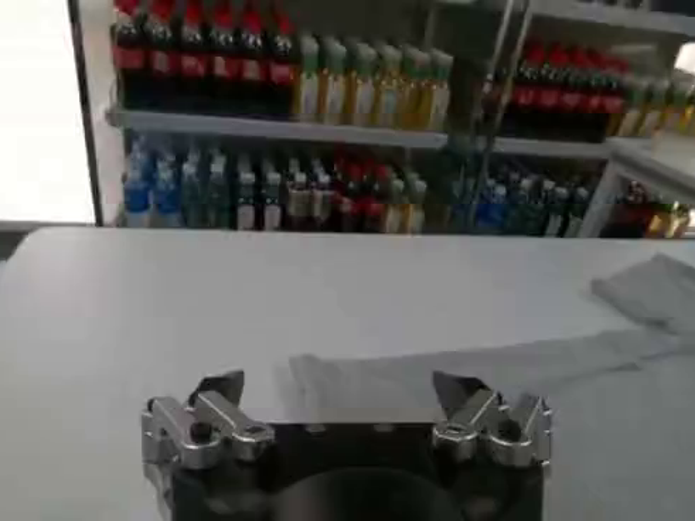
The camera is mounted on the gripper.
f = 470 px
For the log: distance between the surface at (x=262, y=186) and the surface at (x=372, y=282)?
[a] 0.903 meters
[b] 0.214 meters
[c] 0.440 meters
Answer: a
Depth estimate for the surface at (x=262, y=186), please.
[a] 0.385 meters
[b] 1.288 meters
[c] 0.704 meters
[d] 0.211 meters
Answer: b
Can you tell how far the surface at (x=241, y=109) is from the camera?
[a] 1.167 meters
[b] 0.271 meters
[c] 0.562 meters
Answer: a
